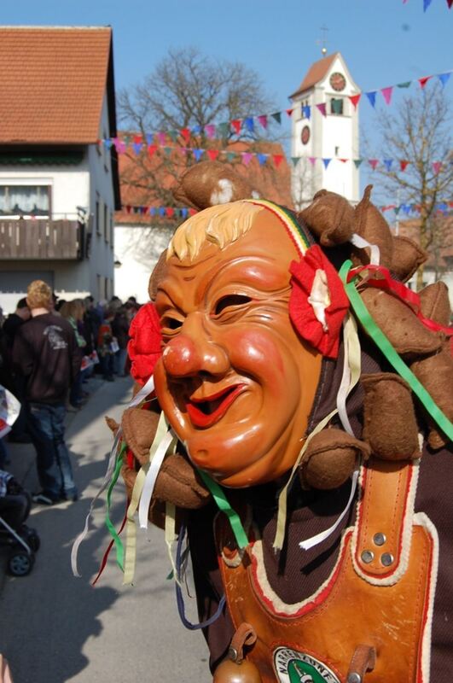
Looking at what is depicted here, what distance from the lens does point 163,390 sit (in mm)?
1517

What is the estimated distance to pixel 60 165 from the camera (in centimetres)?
1930

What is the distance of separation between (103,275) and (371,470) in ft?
77.6

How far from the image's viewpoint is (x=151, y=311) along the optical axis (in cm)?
169

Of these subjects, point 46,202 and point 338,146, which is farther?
point 338,146

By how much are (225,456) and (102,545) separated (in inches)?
176

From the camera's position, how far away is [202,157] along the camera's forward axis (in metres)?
26.3

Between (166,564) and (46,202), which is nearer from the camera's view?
(166,564)

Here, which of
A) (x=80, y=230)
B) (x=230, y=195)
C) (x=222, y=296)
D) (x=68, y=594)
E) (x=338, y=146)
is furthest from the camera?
(x=338, y=146)

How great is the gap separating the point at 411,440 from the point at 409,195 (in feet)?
49.0

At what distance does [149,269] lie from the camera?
137ft

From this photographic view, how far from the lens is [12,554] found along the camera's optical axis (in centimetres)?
502

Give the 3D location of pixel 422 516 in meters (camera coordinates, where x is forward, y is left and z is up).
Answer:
(1.47, -0.39, -0.34)

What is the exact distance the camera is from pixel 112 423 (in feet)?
6.06

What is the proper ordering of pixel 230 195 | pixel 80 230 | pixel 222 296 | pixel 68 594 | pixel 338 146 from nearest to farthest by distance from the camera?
pixel 222 296, pixel 230 195, pixel 68 594, pixel 80 230, pixel 338 146

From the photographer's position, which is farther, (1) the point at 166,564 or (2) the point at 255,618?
(1) the point at 166,564

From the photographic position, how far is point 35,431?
642 centimetres

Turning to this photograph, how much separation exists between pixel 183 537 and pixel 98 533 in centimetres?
417

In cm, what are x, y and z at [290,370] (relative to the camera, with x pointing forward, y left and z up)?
(139, -12, -6)

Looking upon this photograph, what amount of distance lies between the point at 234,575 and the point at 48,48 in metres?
21.7

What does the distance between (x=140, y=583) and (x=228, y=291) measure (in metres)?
3.89

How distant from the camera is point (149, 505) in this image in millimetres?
1699

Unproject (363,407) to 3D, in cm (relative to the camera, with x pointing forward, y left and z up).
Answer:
(149, -28, -13)
